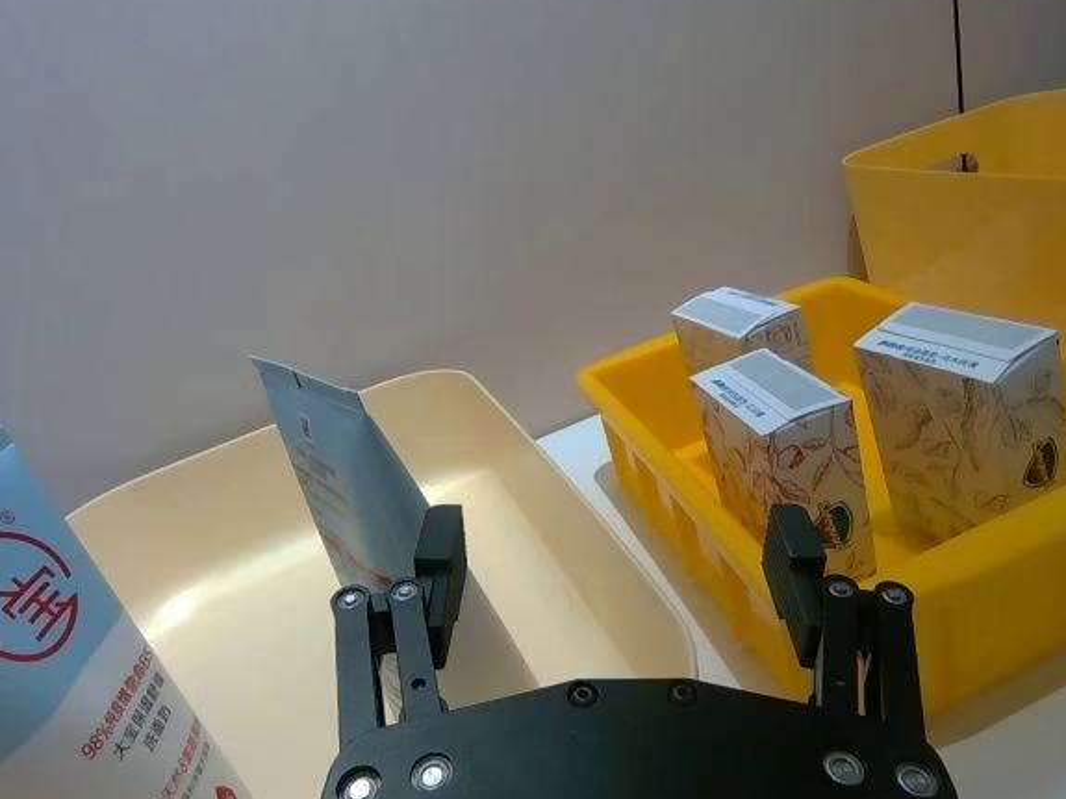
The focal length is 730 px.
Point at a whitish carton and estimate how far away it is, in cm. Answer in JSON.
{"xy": [961, 388], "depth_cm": 25.3}
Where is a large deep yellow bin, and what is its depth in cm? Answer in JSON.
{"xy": [1065, 232], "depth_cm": 37.2}
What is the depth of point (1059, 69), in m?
0.588
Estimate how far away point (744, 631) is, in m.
0.290
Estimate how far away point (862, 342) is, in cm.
28.9
